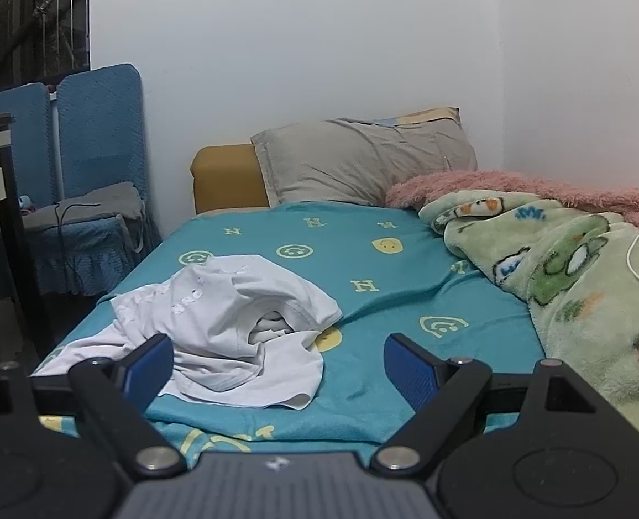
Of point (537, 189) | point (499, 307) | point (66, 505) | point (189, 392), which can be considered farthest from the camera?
point (537, 189)

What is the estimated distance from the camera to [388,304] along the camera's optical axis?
62.5 cm

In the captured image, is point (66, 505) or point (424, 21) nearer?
point (66, 505)

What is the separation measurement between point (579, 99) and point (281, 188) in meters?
0.895

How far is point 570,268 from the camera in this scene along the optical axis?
1.725 ft

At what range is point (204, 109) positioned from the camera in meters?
1.338

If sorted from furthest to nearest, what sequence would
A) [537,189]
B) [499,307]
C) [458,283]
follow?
[537,189]
[458,283]
[499,307]

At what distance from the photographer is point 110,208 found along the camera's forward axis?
45.32 inches

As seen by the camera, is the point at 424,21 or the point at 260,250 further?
the point at 424,21

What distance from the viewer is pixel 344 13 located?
4.046ft

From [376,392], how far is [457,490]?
1.270 feet

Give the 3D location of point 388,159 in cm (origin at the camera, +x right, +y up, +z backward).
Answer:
(20.9, 29.5, -118.5)

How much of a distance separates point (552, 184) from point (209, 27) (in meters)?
1.193

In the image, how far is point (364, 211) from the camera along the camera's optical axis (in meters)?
1.109

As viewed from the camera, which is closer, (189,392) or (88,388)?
(88,388)

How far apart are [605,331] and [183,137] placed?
1392 millimetres

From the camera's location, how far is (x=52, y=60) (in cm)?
132.4

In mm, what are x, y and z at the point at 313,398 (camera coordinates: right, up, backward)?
(-4, -141, -401)

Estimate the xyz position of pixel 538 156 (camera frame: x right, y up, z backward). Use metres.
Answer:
(0.705, 0.318, -1.147)

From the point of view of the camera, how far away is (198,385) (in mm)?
415

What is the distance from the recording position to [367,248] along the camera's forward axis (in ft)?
2.849

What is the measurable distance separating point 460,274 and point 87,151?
1.345 metres

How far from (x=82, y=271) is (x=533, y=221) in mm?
1174
